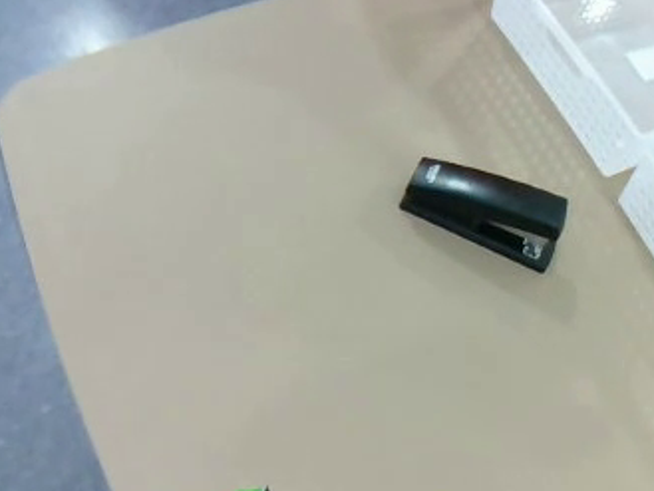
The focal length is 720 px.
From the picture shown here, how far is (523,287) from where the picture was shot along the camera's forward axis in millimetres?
513

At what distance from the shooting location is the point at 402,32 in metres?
0.617

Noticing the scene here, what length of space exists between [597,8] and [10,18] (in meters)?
1.667

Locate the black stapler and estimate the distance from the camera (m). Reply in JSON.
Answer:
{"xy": [486, 213], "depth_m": 0.493}

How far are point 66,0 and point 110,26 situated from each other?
0.180 metres

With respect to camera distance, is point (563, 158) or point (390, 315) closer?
point (390, 315)

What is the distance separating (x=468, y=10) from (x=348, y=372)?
1.190 ft

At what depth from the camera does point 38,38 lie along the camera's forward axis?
1.777 metres

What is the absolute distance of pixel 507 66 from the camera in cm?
61.1

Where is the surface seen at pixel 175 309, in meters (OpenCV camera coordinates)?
(-0.104, 0.042, 0.486)

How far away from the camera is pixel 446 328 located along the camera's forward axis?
49.4cm

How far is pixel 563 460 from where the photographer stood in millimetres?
456

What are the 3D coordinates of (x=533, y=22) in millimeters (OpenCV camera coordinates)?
(169, -189, 569)

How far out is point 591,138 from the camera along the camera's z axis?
0.560 meters

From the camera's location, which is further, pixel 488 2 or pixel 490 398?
pixel 488 2

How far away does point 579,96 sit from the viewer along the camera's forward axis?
55.2cm

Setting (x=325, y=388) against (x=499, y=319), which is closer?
(x=325, y=388)

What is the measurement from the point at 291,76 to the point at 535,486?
36.9 cm
